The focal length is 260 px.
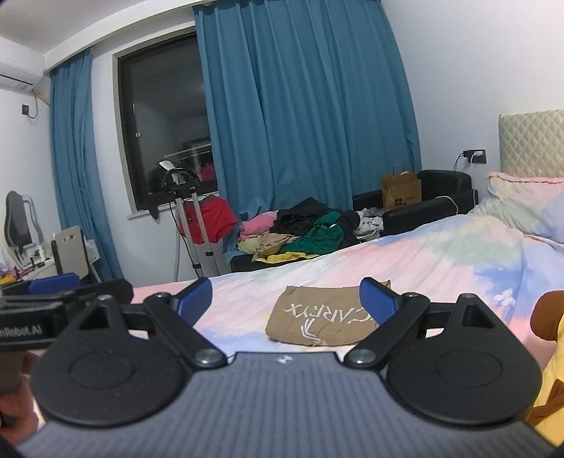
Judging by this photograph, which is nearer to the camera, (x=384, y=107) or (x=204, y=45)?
(x=204, y=45)

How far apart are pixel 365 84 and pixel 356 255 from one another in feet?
5.307

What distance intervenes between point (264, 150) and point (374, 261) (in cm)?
128.1

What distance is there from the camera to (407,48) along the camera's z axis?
1.661 m

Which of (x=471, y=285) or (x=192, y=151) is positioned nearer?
(x=471, y=285)

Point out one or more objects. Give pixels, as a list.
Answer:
- yellow-brown soft toy (549, 335)

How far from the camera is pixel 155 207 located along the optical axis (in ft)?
6.182

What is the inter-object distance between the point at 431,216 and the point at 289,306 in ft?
3.479

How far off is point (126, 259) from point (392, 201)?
2.195 metres

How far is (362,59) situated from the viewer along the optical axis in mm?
1783

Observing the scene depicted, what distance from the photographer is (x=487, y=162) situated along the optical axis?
1.256 metres

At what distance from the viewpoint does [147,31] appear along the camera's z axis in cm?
156.0

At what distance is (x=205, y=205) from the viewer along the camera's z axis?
153.8 cm

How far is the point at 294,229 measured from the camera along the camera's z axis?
1594mm

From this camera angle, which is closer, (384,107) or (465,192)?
(465,192)

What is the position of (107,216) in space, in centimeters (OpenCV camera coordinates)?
(-153.6, -2.9, 186.0)

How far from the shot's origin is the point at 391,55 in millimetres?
1801

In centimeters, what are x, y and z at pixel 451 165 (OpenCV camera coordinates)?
(122.7, -40.6, 163.6)
